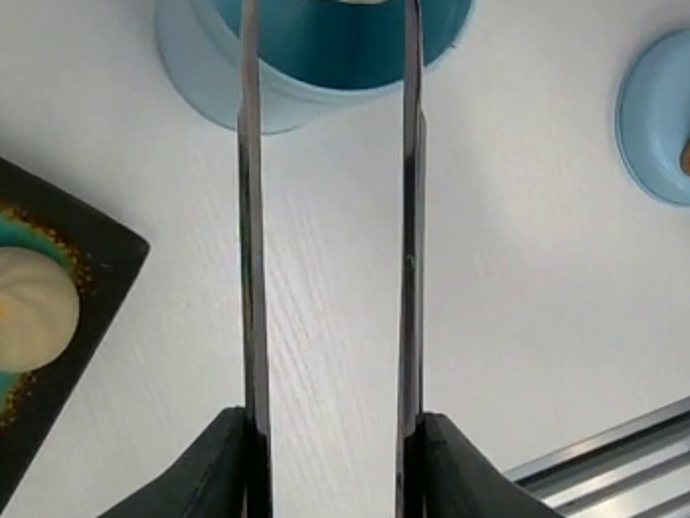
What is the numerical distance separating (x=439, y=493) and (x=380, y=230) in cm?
33.5

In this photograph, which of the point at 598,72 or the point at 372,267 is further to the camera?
the point at 598,72

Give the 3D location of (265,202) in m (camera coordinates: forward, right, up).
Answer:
(0.419, -0.042, 0.030)

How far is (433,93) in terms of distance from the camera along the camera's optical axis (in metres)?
0.445

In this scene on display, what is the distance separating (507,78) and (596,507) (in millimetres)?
283

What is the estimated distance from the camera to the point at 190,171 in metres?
0.409

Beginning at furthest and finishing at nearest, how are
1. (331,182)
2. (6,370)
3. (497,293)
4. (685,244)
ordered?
(685,244) > (497,293) > (331,182) > (6,370)

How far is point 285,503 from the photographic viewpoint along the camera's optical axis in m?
0.438

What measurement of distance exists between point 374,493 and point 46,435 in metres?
0.191

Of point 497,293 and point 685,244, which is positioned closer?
point 497,293

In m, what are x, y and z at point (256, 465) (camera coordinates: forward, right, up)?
(0.133, -0.016, -0.036)

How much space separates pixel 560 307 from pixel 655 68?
15.3cm

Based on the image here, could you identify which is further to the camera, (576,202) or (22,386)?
(576,202)

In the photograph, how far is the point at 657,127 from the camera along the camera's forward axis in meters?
0.467

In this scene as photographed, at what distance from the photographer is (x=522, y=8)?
45.7cm

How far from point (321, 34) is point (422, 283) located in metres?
0.147

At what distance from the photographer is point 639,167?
479 millimetres

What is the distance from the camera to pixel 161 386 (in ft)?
1.355

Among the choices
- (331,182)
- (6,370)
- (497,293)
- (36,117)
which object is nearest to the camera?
(6,370)

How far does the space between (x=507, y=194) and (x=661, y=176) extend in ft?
0.323

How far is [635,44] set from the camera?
0.480 m

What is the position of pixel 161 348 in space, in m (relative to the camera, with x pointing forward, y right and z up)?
(0.412, -0.099, -0.049)

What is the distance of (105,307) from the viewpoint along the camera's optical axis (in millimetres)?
380
